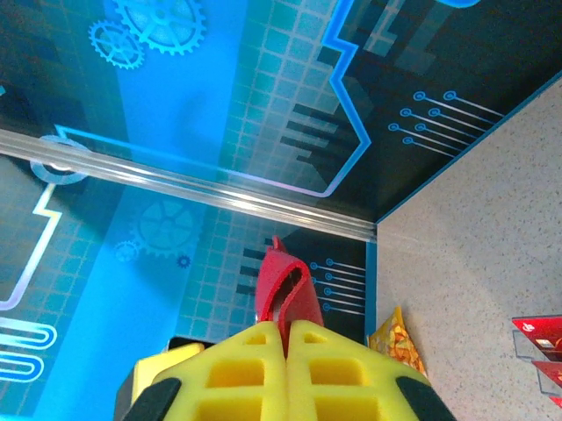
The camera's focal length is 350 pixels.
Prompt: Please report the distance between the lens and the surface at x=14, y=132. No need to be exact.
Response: approx. 75 cm

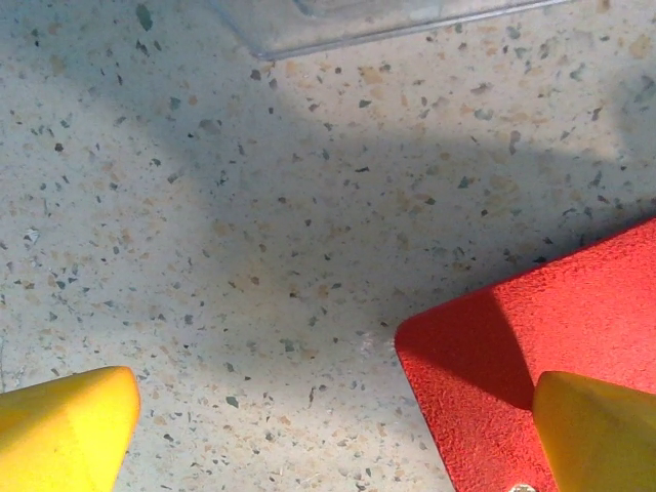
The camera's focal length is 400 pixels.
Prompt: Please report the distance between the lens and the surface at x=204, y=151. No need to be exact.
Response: approx. 10 cm

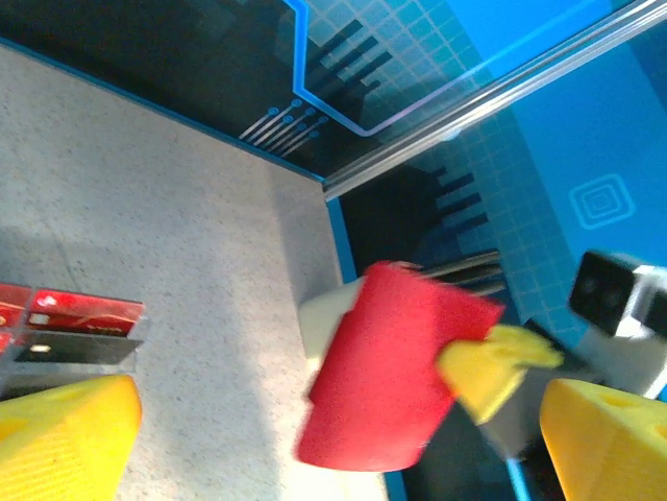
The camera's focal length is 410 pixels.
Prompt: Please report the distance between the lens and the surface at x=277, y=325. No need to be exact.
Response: approx. 65 cm

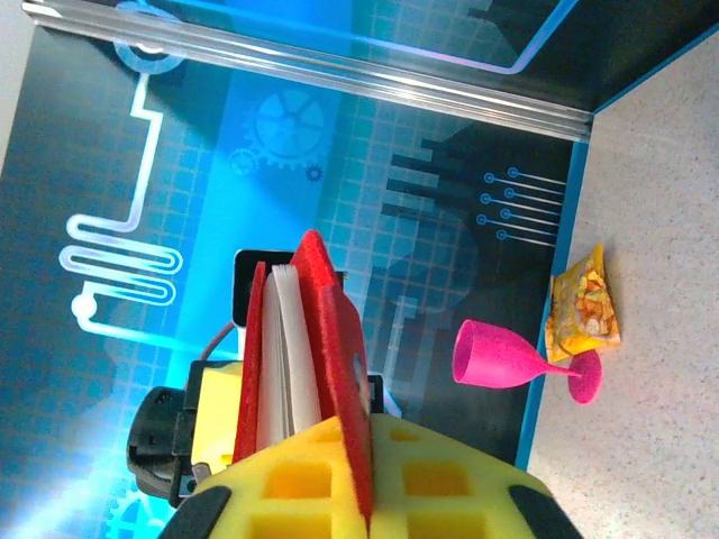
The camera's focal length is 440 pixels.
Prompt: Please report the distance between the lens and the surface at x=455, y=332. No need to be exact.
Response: approx. 75 cm

